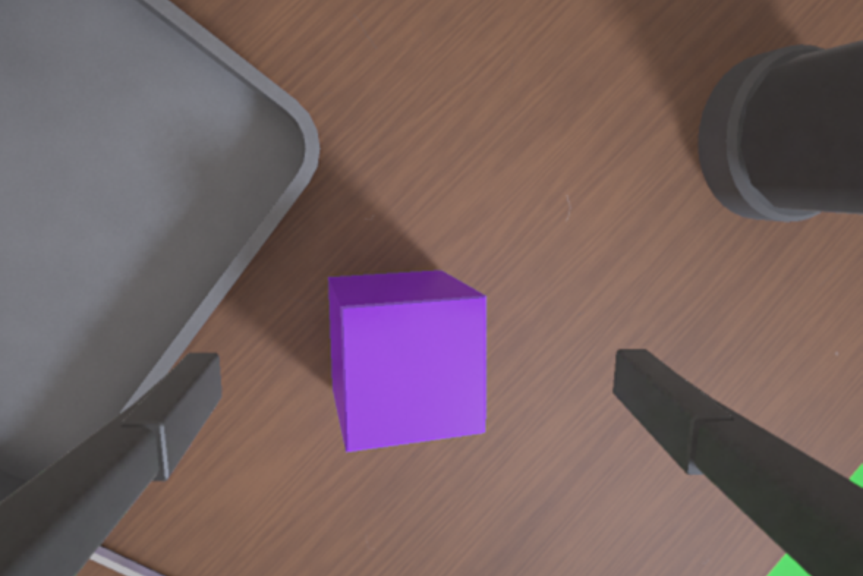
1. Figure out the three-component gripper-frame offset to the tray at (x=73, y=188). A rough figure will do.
13 centimeters left, then 5 centimeters up, then 7 centimeters forward
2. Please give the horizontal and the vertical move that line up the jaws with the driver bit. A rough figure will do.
12 centimeters left, then 12 centimeters down
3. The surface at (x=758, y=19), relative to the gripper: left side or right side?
Right
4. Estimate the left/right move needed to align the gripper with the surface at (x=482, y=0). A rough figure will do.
4 centimeters right
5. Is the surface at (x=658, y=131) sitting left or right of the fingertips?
Right
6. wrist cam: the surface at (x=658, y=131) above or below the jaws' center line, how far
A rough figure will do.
7 centimeters up
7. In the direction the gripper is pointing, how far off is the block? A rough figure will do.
~4 centimeters
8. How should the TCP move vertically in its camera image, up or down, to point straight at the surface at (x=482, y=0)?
Up
